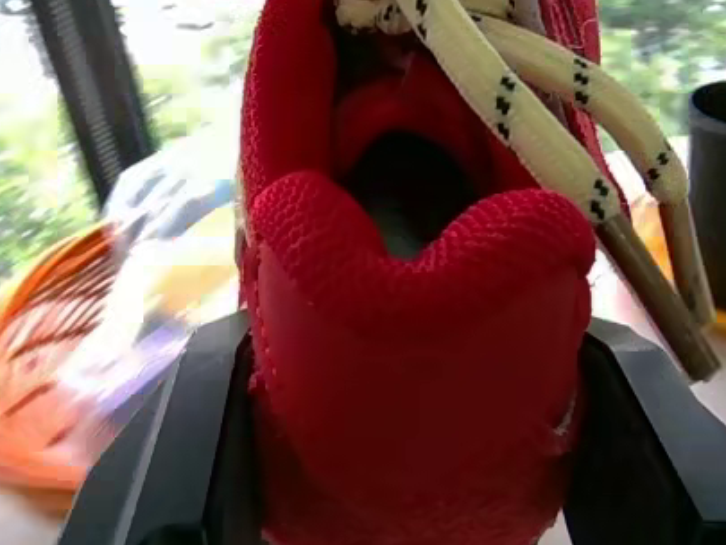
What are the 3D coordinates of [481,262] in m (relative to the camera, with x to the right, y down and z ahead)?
(0.011, -0.001, 0.065)

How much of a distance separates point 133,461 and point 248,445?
14 mm

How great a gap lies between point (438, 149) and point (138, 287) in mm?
267

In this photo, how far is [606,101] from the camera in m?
0.094

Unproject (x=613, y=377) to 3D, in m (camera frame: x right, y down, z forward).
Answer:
(0.027, 0.012, 0.077)

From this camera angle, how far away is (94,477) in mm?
64

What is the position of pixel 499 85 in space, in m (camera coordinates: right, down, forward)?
(0.016, -0.022, 0.082)

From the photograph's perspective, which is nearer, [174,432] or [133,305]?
[174,432]

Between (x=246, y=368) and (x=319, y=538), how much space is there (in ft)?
0.069

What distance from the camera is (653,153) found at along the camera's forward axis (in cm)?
9.4

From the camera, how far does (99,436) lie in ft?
0.985

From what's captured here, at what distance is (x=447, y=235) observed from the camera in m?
0.070

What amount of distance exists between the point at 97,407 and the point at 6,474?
44 millimetres

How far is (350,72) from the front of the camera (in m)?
0.100

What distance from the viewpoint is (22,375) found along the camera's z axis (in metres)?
0.339

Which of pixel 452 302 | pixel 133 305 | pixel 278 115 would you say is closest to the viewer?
pixel 452 302

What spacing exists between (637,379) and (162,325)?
27.1 cm

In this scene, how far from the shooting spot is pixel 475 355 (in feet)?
0.218

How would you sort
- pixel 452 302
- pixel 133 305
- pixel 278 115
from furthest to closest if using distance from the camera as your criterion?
pixel 133 305, pixel 278 115, pixel 452 302

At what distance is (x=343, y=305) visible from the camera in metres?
0.064

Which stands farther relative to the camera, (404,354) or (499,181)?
(499,181)

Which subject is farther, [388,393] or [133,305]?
[133,305]

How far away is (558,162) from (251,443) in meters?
0.046
